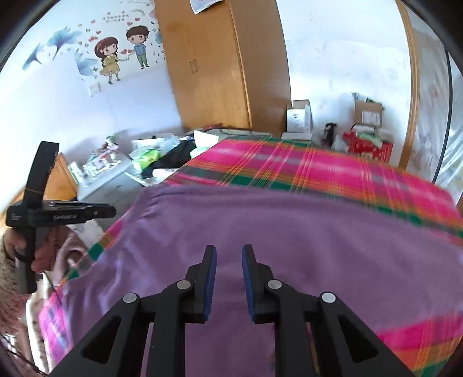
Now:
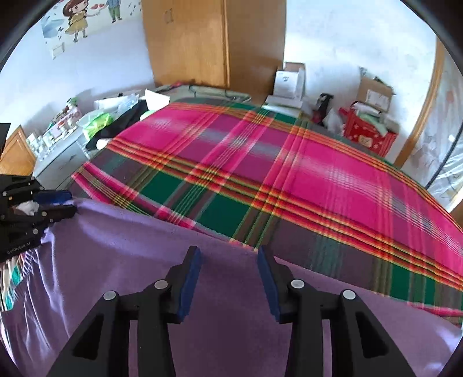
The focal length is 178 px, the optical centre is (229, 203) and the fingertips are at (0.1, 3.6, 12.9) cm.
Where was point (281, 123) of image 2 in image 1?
[299, 147]
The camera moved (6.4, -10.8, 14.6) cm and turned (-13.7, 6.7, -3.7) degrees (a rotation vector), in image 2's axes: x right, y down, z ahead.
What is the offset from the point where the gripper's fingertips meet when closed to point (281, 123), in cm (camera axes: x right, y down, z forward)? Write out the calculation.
In image 1: (299, 147)
Lens distortion: noticeable, but triangulation still works here
With the camera's turn undone = (299, 147) rotated by (13.7, -6.7, 3.7) degrees = (287, 104)
Parallax in y = 104 - 123 = -19 px
Pixels from centre = 104 - 203 = -99 px
Depth = (focal length * move down - pixels from centre * move ahead) / parallax = (178 * (-10.8) - (-99) * 14.6) / (-19) = (-1922.4 - (-1445.4)) / (-19) = -477 / (-19) = 25.1 cm
Right of the camera: about 8.2 cm
Down from the camera: about -12.5 cm
From the fingertips = (right, down, depth) - fingertips = (8.2, -12.5, 25.1) - (0.1, 3.6, 12.9) = (8.1, -16.1, 12.2) cm
If I closed now, would that point be between the fingertips? no
